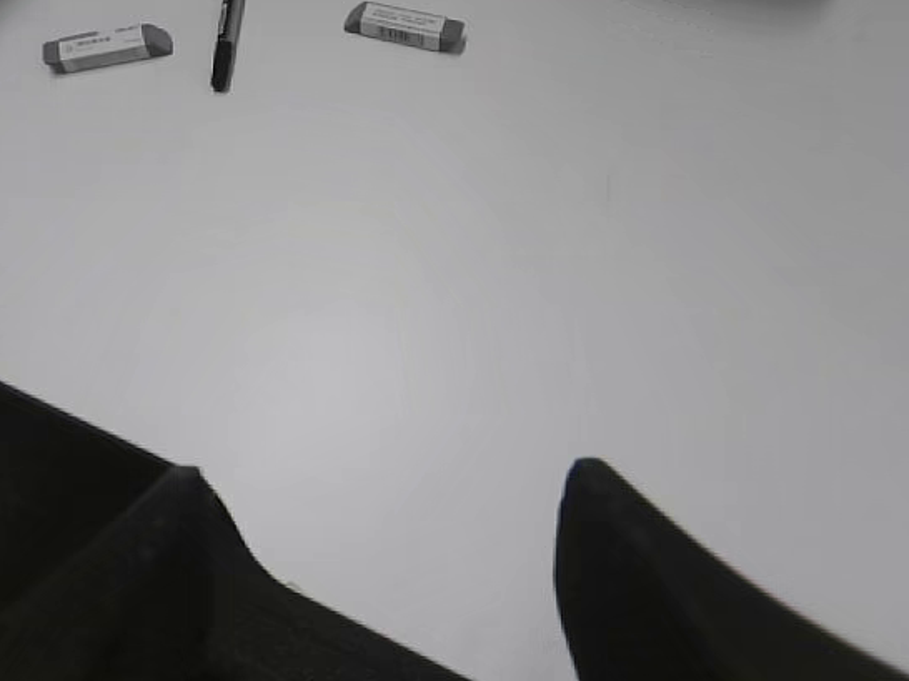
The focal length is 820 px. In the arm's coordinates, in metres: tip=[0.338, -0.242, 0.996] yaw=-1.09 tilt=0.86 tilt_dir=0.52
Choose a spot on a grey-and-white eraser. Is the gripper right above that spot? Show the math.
Grey-and-white eraser: at (400, 25)
Spot straight below the gripper: (407, 657)
Offset right in the image ≈ 0.003 m
Offset up in the image ≈ 0.315 m
Image right, in the arm's axes = (cos(yaw), sin(yaw)) = (cos(-1.09), sin(-1.09)) = (0.462, -0.887)
Image up, in the arm's axes = (-sin(yaw), cos(yaw)) = (0.887, 0.462)
Move = offset right × image right + offset up × image up = 0.003 × (0.462, -0.887) + 0.315 × (0.887, 0.462) = (0.281, 0.143) m
Target = tip + move = (0.338, -0.242) + (0.281, 0.143) = (0.619, -0.099) m
Length of the move = √(0.281² + 0.143²) = 0.315 m
Lined up (within 0.02 m)? 0.315 ≥ 0.02, so no
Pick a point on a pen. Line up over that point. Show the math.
Pen: at (225, 67)
Spot straight below the gripper: (407, 657)
Offset right in the image ≈ -0.089 m
Offset up in the image ≈ 0.292 m
Image right, in the arm's axes = (cos(yaw), sin(yaw)) = (cos(-1.09), sin(-1.09)) = (0.462, -0.887)
Image up, in the arm's axes = (-sin(yaw), cos(yaw)) = (0.887, 0.462)
Move = offset right × image right + offset up × image up = -0.089 × (0.462, -0.887) + 0.292 × (0.887, 0.462) = (0.218, 0.214) m
Target = tip + move = (0.338, -0.242) + (0.218, 0.214) = (0.556, -0.028) m
Length of the move = √(0.218² + 0.214²) = 0.305 m
Already lined up (within 0.02 m)? 0.305 ≥ 0.02, so no
